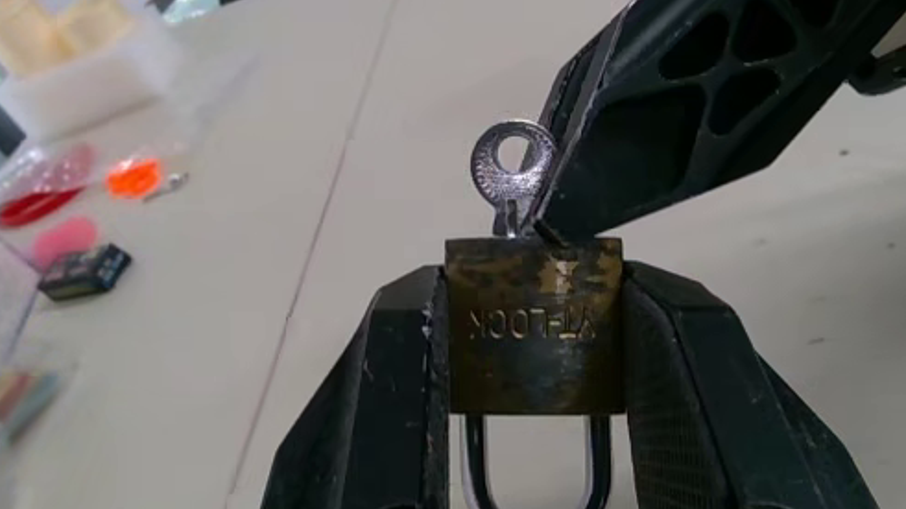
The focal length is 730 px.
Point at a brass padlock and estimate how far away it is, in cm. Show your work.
Position in the image: (534, 303)
Edges: (532, 239), (537, 414)
Size in pixels = √((537 - 532)² + (414 - 239)²) = 175 px
Actual size ≈ 2.3 cm
Distance from the camera = focal length × actual size / size in pixels = 730 × 2.3 / 175 = 9.6 cm
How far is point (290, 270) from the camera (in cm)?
35.0
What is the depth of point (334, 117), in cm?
45.3
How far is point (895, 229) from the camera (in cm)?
22.2
